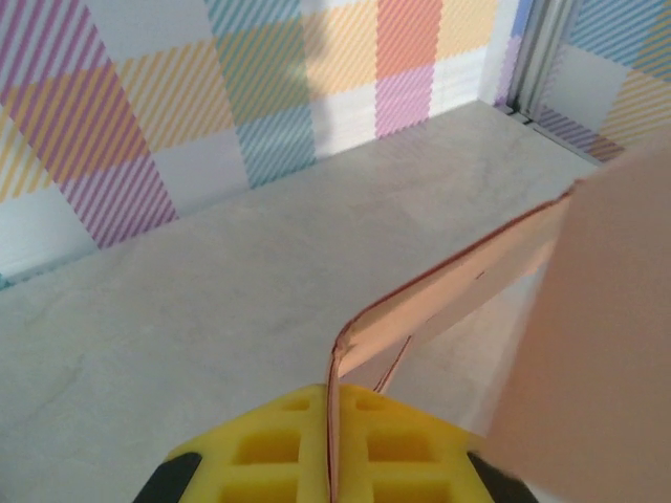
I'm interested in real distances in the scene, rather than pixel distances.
The straight-line distance between the spot at (x=611, y=33) and the spot at (x=47, y=202) is 65 centimetres.
The picture puts the spot at (x=112, y=255) at a depth of 42 centimetres.
In the real scene, the spot at (x=112, y=255) and the spot at (x=473, y=22) are separated by 49 centimetres, point to point.
The spot at (x=473, y=22) appears at a camera distance of 50 centimetres.
The spot at (x=47, y=202) is at a depth of 38 centimetres.
The spot at (x=501, y=96) appears at a camera distance of 61 centimetres.
In camera coordinates, the spot at (x=611, y=33) has a depth of 49 centimetres.
The front-to-back separation from the spot at (x=242, y=409) back to the spot at (x=437, y=121) is 25 centimetres.
